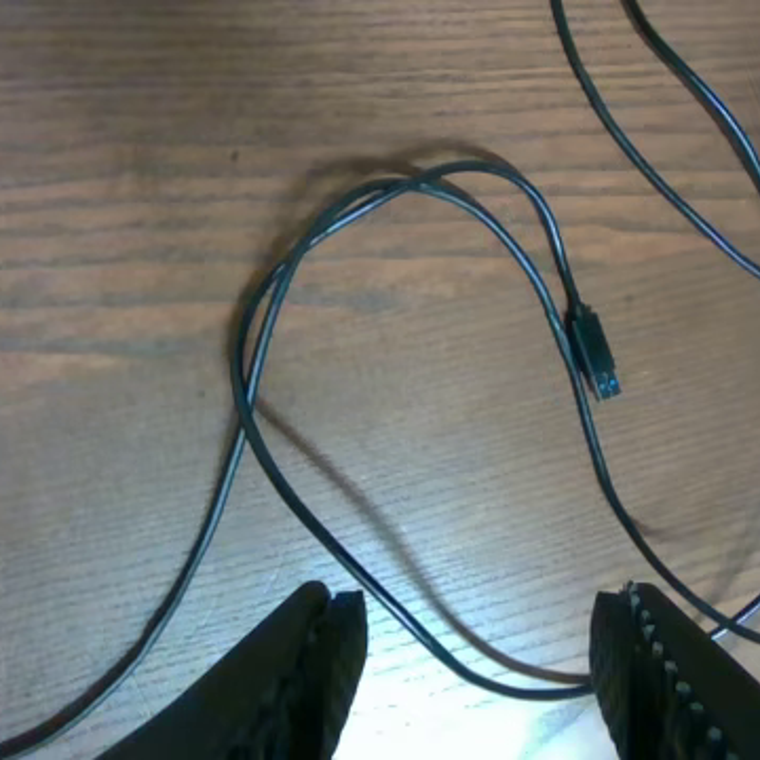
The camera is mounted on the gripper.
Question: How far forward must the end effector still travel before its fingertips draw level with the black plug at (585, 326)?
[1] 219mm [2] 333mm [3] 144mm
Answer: 1

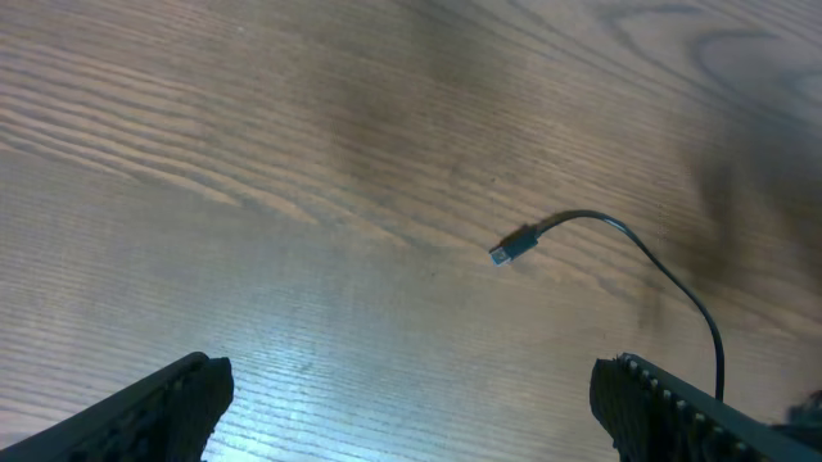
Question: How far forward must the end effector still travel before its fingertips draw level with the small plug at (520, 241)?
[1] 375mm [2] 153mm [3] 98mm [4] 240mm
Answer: 4

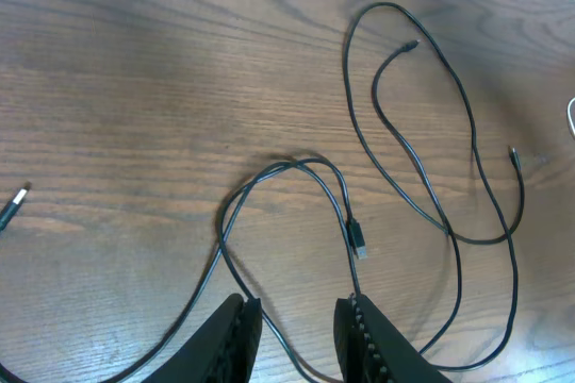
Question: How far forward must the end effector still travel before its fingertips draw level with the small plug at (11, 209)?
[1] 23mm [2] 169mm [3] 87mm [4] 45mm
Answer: 2

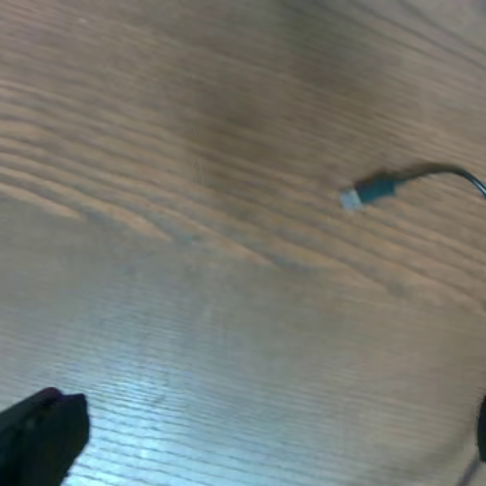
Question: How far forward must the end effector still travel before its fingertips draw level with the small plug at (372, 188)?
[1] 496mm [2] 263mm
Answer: 2

